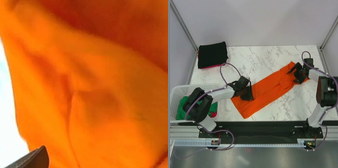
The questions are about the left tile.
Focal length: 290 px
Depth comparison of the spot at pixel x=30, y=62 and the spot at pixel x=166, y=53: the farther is the spot at pixel x=30, y=62.
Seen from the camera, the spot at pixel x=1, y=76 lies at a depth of 264 mm.
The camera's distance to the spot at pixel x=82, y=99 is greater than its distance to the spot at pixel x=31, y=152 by 27 mm.
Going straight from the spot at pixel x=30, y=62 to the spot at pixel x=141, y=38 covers 74 mm.
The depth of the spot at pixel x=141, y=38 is 145 mm.
